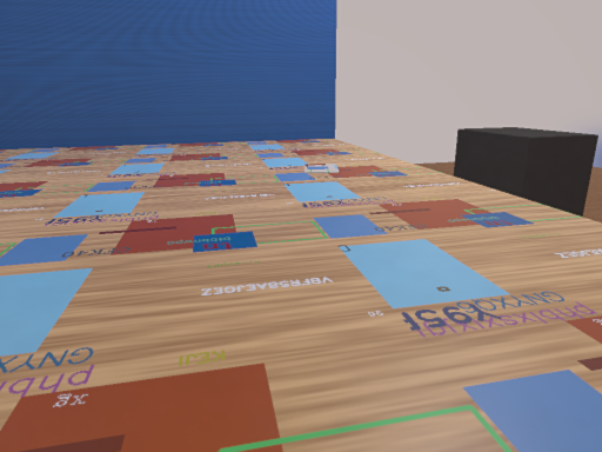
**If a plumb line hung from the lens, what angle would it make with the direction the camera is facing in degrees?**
Roughly 73°

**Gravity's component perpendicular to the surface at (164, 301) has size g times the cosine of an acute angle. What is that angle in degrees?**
Roughly 0°

